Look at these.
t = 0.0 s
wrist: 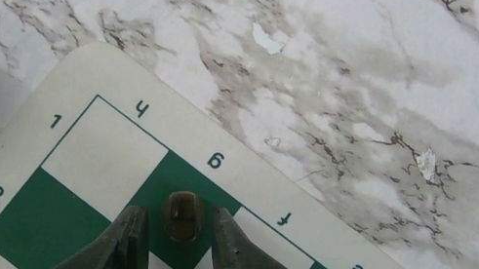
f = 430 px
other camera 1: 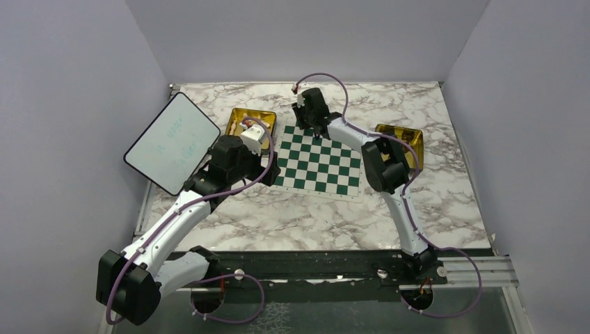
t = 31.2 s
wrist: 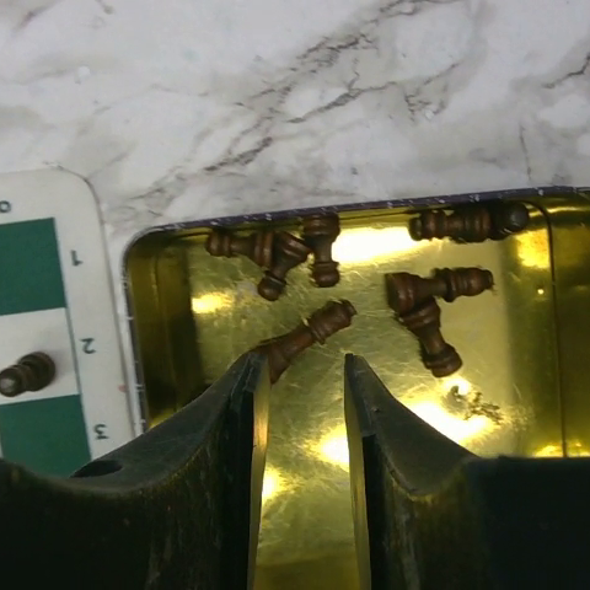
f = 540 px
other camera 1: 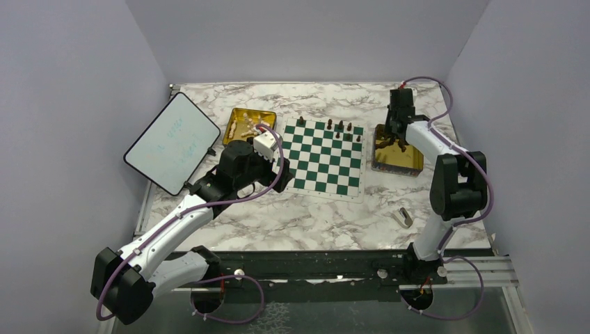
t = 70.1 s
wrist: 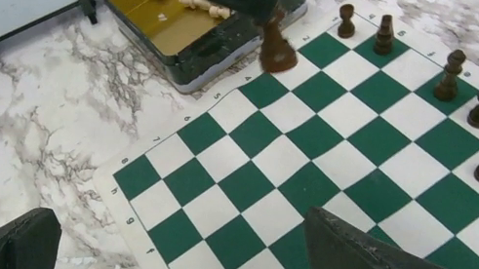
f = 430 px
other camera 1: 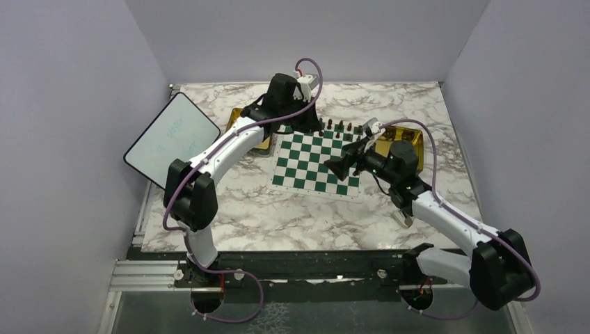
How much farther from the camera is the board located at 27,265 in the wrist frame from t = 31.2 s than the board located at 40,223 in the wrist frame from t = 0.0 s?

5.1 centimetres

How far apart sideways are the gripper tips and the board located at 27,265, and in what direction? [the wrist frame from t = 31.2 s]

Left: 11.8 centimetres

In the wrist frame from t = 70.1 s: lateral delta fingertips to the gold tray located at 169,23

Left: 2.4 centimetres

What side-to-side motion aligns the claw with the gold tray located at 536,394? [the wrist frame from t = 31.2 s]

Right: 10.0 centimetres

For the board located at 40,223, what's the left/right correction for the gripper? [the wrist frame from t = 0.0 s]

Left: 5.6 centimetres

